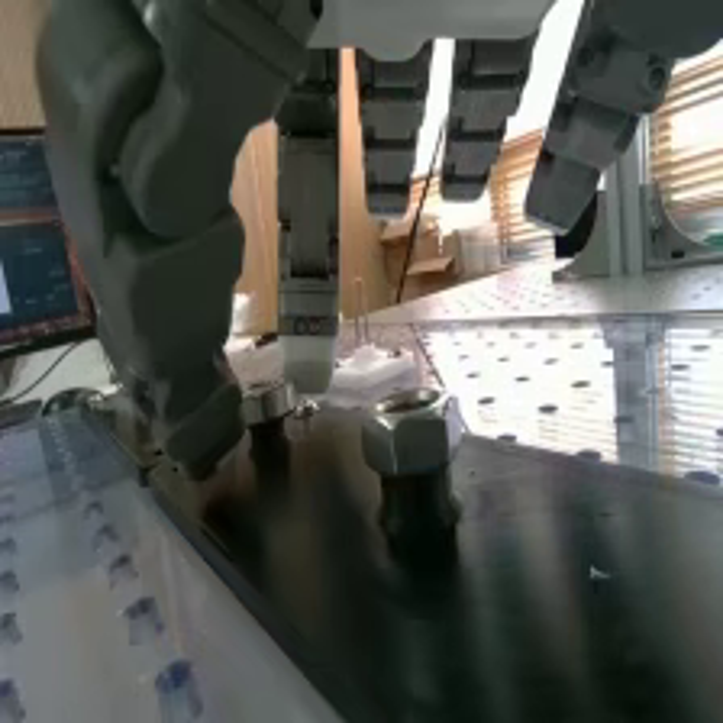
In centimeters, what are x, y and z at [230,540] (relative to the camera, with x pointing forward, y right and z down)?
(10.0, -3.1, 3.1)

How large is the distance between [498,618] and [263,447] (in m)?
0.100

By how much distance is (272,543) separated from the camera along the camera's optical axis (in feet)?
0.314

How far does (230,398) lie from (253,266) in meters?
2.789

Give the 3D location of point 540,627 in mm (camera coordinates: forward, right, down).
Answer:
(62, 25, 28)

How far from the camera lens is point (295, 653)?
0.072 metres

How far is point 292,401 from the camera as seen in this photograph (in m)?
0.144

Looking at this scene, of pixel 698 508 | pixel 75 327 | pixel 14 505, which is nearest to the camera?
pixel 698 508

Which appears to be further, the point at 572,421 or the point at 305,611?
the point at 572,421

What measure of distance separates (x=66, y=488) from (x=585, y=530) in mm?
189

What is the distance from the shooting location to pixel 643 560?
0.069 meters

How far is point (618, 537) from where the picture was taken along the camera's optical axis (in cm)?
7.5

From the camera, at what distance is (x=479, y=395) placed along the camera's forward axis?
6.89 inches

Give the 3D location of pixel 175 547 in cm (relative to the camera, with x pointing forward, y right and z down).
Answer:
(11.7, -5.0, 3.7)

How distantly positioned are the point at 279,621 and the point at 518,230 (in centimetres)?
296.6

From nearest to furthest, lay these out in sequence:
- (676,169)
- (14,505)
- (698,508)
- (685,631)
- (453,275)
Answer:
(685,631) → (698,508) → (14,505) → (676,169) → (453,275)

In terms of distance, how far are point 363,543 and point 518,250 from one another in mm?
2945

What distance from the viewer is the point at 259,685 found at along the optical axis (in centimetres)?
7.2

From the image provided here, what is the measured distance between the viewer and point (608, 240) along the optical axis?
1.391ft

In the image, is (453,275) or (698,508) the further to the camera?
(453,275)

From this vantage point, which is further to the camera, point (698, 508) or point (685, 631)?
point (698, 508)

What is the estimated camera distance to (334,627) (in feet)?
0.229

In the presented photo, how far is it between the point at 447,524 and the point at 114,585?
8.2cm
